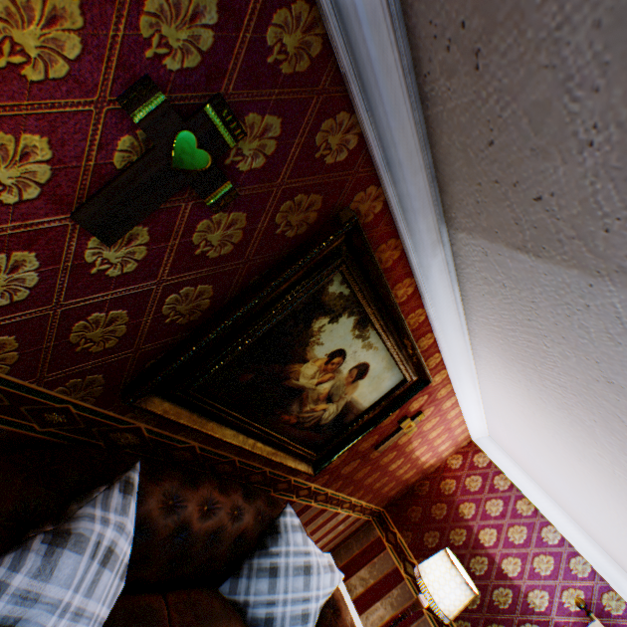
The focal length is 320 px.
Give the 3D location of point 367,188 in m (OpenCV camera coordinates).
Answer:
(0.26, -0.60, 1.52)

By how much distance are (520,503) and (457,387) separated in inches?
92.9

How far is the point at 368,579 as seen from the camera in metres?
4.57

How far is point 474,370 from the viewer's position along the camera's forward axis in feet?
10.1

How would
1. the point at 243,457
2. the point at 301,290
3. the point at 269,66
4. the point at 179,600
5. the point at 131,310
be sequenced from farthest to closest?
the point at 243,457 > the point at 179,600 > the point at 301,290 > the point at 131,310 > the point at 269,66

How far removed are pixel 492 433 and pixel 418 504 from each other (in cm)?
154

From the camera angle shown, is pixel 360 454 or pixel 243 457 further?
pixel 360 454

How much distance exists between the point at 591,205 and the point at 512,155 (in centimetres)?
29

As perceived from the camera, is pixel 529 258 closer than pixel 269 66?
No

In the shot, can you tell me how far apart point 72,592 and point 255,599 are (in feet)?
4.87

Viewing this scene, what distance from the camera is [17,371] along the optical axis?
4.18 feet

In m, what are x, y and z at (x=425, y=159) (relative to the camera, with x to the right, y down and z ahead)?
(0.50, -0.69, 1.43)

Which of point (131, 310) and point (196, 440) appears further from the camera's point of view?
point (196, 440)

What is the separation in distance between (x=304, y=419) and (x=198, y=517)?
2.92ft

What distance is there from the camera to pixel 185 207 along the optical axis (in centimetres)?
121

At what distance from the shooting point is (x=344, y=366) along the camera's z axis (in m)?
2.24

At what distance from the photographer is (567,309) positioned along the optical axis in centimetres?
136

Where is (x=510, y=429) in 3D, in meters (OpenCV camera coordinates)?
(2.17, 1.28, 3.51)

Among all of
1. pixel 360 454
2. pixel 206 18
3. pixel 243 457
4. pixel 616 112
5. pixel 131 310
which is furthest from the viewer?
pixel 360 454

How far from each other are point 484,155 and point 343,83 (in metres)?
0.59

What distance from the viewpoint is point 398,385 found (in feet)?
8.94

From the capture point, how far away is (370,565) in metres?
4.65

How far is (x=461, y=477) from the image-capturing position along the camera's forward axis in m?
4.74
